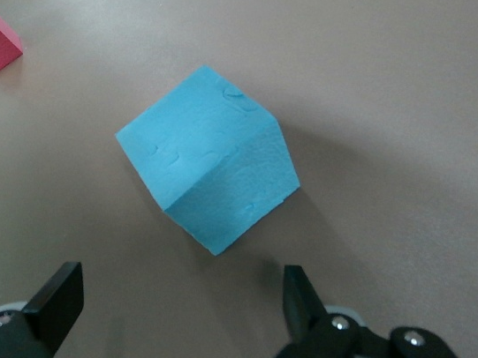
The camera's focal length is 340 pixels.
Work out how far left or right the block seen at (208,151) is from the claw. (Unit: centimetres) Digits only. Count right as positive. 1.0
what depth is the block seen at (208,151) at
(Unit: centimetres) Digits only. 14.6
